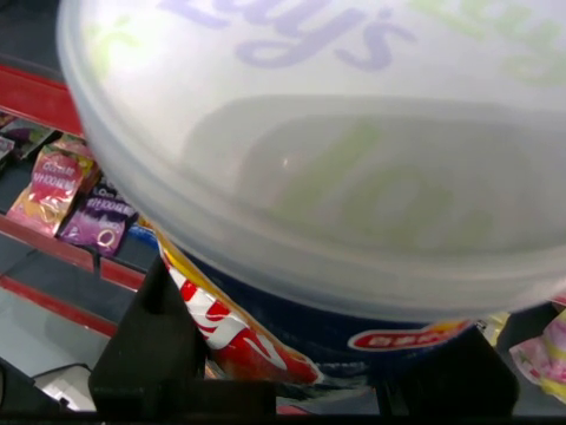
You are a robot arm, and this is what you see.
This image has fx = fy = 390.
- How much distance separates the camera from the point at (x=99, y=213)? Measure in inches.
- About 26.6 inches
- From where the camera sits, does the point at (x=537, y=348) lie nearer than the point at (x=19, y=235)? (yes/no)
- Yes
- depth from camera for the point at (x=67, y=360)
Measure in inches.
- About 38.5 inches
- Under 20 inches from the camera, the point at (x=98, y=184)? (yes/no)
- No
